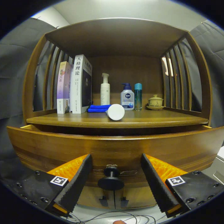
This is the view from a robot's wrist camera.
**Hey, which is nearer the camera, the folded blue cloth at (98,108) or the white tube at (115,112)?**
I'd say the white tube.

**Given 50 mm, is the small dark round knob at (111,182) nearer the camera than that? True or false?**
False.

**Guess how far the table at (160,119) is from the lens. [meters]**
Its depth is about 0.229 m.

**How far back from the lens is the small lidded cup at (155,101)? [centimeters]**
Roughly 43.9 cm from the viewpoint.

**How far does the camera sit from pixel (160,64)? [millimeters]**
Depth: 499 mm.

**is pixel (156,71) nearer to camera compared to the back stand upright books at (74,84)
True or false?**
False.

